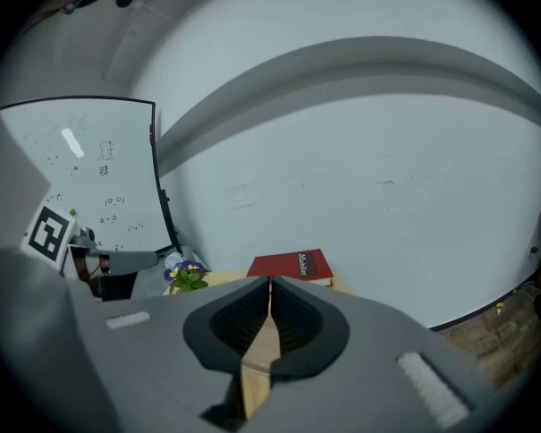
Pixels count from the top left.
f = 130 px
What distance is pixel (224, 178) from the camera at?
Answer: Roughly 655 mm.
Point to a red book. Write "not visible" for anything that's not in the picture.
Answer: (292, 266)
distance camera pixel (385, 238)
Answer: Roughly 421 mm.
